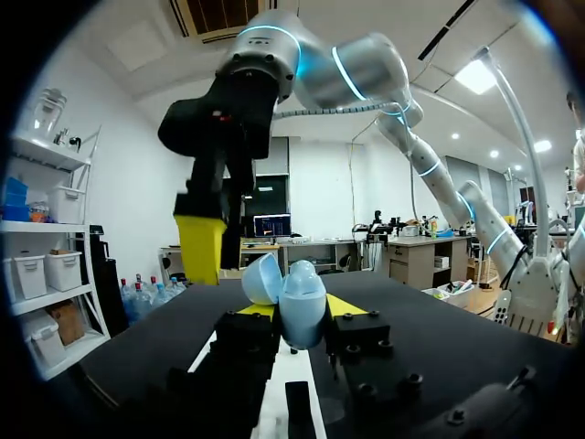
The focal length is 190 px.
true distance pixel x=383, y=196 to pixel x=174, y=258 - 3.56 m
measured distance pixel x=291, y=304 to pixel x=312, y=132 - 3.16 m
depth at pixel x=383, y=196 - 2.99 m
